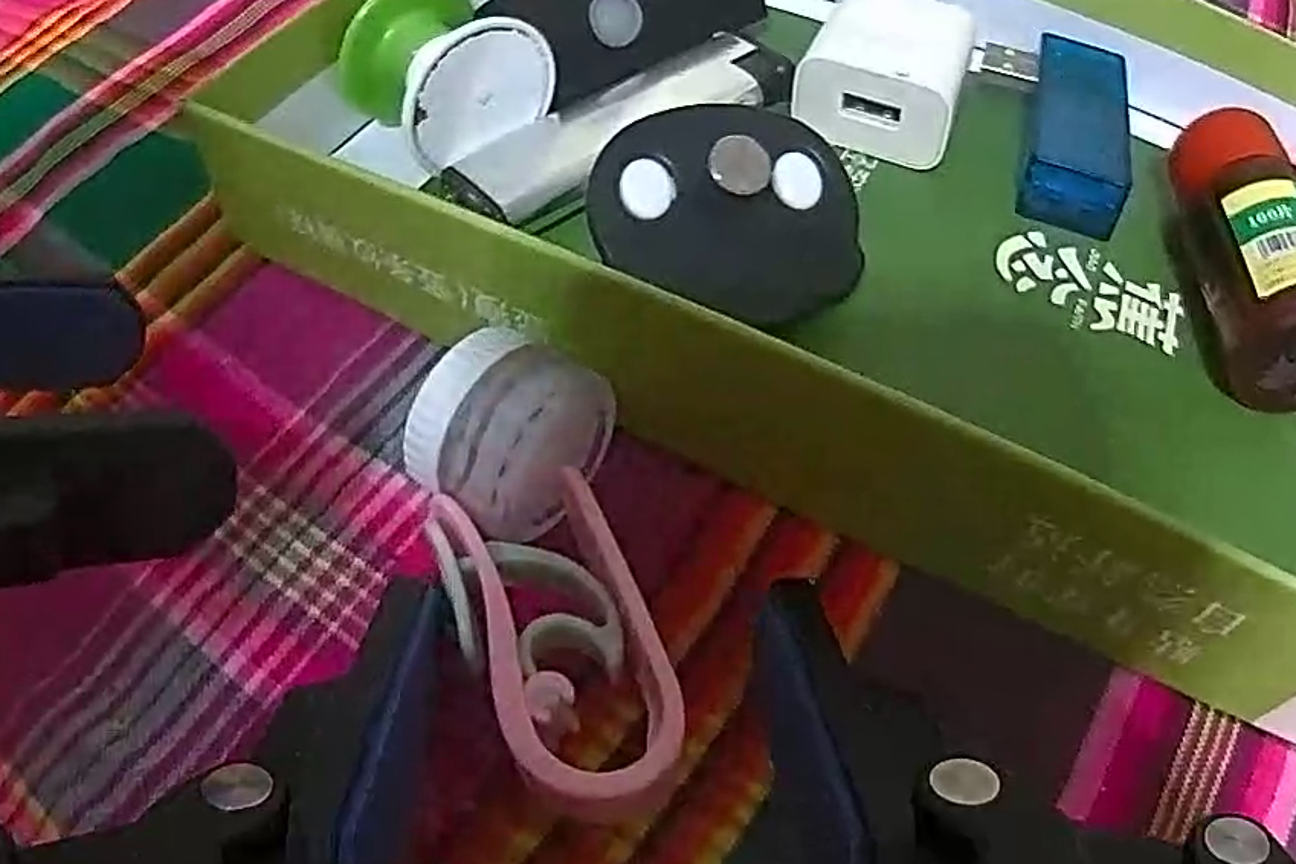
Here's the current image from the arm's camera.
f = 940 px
As seen in the photo, which lies farther from the camera: the brown bottle or the blue USB stick? Reply in plain English. -> That's the blue USB stick.
How wide does the white round cap measure? Reply in plain English. -> Looks like 2.3 centimetres.
Which one is more in the foreground, the black oval remote or the white round cap? Reply in plain English. -> The white round cap is closer.
how far is the blue USB stick at (x=1075, y=130) from the white charger at (x=878, y=92) in real life
Reply in plain English. -> The distance is about 4.2 centimetres.
